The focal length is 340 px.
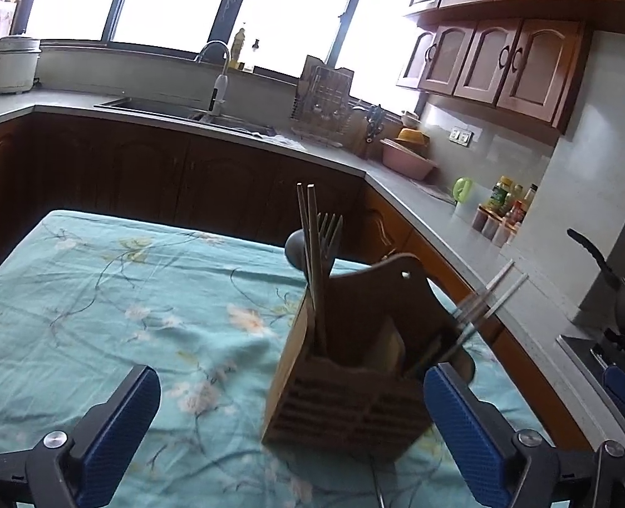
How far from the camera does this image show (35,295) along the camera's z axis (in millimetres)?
324

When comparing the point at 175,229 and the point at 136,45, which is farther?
the point at 136,45

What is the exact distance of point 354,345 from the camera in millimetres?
304

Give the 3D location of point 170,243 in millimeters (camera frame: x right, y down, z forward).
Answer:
(-234, -19, 533)

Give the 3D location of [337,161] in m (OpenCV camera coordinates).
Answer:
(0.111, -0.401, 1.456)

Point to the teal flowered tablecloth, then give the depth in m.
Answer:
(92, 314), 0.345 m

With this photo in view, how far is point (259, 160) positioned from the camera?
1361 mm

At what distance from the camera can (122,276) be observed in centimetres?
42.4

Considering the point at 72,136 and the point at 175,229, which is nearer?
the point at 175,229

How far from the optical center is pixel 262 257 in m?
0.599

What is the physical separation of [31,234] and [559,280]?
1292 mm

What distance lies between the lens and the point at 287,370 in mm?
270

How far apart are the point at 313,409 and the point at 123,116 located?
1335 mm

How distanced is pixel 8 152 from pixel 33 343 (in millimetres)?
1236

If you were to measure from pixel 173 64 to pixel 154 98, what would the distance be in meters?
0.216

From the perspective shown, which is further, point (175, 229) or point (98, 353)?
point (175, 229)

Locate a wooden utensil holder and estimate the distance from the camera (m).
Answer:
(345, 380), 0.257 m

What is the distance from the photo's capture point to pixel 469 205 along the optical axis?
136.9 centimetres

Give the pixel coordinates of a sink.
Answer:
(176, 108)

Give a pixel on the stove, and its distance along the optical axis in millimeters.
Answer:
[581,351], 586 millimeters

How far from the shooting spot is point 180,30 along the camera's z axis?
159.4 centimetres
